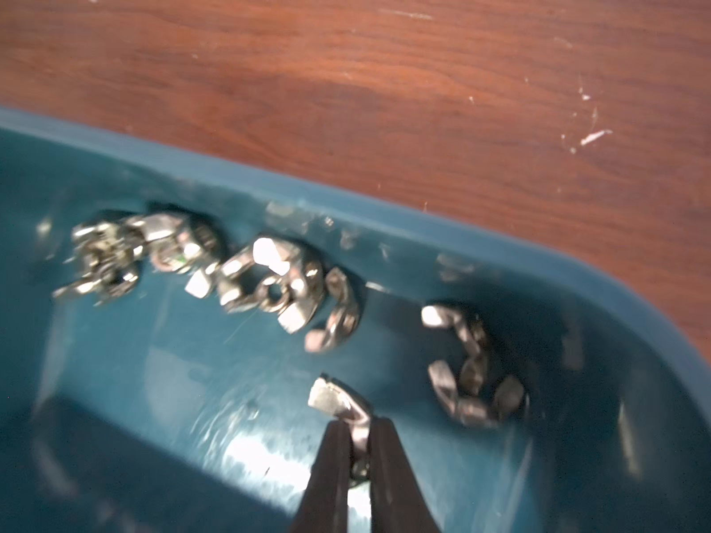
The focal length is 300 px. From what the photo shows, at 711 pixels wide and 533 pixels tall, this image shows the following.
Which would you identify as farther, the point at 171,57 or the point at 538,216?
the point at 171,57

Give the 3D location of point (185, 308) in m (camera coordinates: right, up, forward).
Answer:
(-0.081, -0.019, 0.139)

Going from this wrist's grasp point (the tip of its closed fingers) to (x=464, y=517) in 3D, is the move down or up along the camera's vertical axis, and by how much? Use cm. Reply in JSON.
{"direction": "down", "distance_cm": 3.7}

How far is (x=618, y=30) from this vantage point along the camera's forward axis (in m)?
0.122

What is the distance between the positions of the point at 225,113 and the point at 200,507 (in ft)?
0.571

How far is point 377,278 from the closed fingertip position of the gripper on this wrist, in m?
0.054

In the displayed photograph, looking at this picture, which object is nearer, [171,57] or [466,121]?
[466,121]

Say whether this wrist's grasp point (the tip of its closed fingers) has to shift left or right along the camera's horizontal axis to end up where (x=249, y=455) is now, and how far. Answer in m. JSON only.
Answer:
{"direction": "left", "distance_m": 0.044}

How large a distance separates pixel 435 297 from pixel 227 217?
0.089 meters

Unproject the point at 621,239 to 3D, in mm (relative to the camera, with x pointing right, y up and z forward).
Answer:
(101, 10, 117)

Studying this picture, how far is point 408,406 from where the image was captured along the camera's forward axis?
0.393 ft

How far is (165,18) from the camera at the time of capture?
160 mm

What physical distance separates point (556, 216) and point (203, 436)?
6.86 inches

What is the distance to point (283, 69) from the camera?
146 millimetres

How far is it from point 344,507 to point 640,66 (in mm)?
176

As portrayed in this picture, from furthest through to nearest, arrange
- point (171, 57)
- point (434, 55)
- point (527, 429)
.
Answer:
point (171, 57) → point (434, 55) → point (527, 429)

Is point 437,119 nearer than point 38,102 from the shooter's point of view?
Yes

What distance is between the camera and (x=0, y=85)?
178 mm

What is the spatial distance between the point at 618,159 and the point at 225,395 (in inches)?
7.32

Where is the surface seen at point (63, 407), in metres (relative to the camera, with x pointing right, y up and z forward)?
(-0.148, -0.066, 0.146)

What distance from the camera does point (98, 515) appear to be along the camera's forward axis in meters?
0.134

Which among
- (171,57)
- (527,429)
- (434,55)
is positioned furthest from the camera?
(171,57)

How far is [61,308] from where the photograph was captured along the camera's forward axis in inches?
5.70

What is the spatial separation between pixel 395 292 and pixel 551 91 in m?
0.099

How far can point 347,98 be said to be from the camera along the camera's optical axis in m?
0.139

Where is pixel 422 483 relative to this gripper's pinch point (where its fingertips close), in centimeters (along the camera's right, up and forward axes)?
(2.8, -2.8, 2.2)

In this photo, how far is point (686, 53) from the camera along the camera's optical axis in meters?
0.118
